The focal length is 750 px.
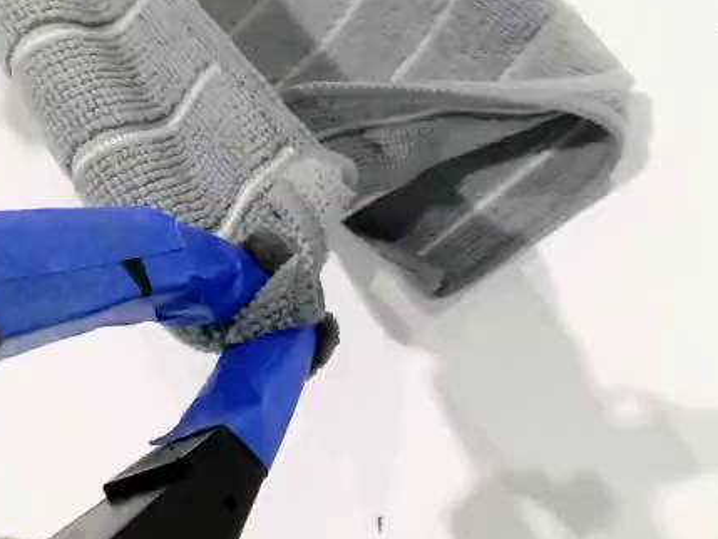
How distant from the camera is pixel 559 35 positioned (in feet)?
0.610

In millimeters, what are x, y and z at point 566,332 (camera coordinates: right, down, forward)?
(55, 17, 200)

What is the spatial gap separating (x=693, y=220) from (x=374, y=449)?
11.0cm

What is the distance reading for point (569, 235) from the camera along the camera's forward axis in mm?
197

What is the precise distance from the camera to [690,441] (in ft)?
0.629

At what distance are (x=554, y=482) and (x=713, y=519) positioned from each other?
39 millimetres

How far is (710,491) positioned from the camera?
0.191 meters

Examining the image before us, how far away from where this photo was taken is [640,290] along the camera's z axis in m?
0.193

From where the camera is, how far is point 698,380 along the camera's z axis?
18.9 cm

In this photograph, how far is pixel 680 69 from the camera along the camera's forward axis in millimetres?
183

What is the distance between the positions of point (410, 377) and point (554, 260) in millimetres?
54

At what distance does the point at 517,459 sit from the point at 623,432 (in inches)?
1.15

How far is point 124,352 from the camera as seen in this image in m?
0.267

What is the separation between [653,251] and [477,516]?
0.088 metres

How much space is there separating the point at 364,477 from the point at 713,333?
10.6cm

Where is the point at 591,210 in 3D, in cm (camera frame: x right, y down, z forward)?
(6.0, -1.5, 19.4)

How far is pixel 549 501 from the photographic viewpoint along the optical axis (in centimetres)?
20.8

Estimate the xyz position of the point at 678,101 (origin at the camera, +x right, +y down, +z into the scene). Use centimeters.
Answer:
(7.8, -4.1, 18.5)
